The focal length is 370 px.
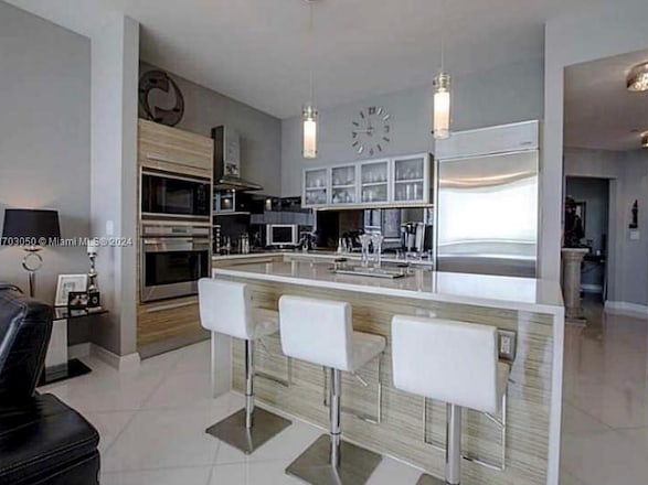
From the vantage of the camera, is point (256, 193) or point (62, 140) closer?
point (62, 140)

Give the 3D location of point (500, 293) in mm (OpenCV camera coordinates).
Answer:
(817, 238, 1681)

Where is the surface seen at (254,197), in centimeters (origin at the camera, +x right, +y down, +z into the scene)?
(-103, -66, 552)

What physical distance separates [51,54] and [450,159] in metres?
3.75

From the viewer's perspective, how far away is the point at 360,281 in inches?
81.5

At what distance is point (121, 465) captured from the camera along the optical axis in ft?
6.43

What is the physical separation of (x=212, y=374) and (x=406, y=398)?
150 centimetres

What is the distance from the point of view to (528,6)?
282 cm

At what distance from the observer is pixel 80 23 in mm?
3299

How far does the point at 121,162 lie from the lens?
324cm

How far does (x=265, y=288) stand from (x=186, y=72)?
116 inches

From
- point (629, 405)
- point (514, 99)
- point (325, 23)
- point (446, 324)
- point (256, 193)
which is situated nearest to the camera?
point (446, 324)

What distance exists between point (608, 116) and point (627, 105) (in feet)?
1.24

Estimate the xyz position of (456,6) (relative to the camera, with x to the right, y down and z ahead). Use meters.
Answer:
(1.04, -1.85, 2.85)

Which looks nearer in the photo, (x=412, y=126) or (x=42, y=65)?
(x=42, y=65)

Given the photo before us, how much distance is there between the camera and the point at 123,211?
3.25 metres

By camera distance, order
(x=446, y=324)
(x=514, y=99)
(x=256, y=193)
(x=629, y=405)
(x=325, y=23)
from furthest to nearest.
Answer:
(x=256, y=193), (x=514, y=99), (x=325, y=23), (x=629, y=405), (x=446, y=324)

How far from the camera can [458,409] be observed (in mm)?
1560

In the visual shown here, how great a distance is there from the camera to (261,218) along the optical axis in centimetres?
569

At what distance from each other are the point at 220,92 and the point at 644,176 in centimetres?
659

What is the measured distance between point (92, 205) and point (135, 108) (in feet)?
3.31

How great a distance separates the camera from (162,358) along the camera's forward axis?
3.54m
